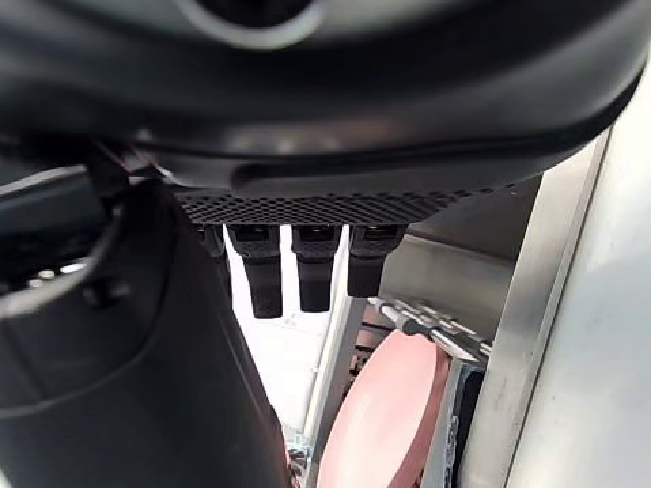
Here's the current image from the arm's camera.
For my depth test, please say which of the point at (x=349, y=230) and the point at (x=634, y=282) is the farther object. point at (x=349, y=230)
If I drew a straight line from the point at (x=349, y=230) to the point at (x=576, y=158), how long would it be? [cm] 7.8
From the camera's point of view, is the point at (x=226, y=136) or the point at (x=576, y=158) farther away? point at (x=576, y=158)
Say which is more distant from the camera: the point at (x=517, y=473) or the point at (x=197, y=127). point at (x=517, y=473)
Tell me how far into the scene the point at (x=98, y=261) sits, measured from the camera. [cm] 5.0
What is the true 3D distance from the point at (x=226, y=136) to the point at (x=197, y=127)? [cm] 0.4
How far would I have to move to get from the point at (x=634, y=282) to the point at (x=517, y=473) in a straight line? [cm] 7.1
